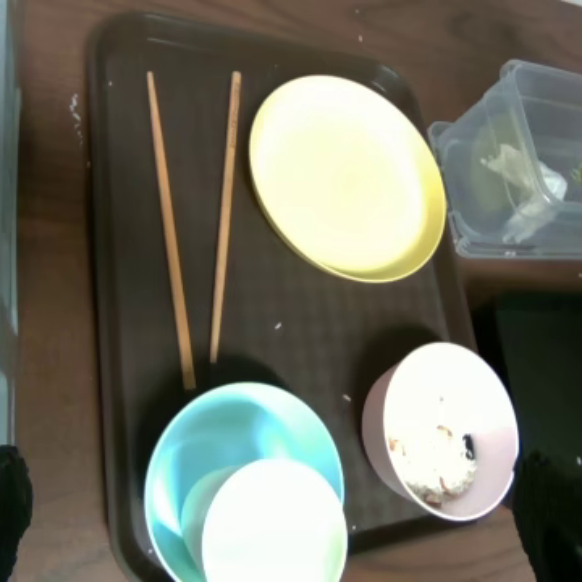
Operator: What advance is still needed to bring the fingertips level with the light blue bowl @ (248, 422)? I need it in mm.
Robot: 193 mm
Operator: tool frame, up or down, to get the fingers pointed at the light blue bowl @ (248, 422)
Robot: down
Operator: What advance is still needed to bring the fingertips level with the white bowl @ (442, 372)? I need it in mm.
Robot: 261 mm
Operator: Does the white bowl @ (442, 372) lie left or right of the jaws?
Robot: right
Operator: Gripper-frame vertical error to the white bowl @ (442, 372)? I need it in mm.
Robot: 158 mm down
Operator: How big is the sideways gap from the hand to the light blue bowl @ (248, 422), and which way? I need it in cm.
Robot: 1.2 cm to the left
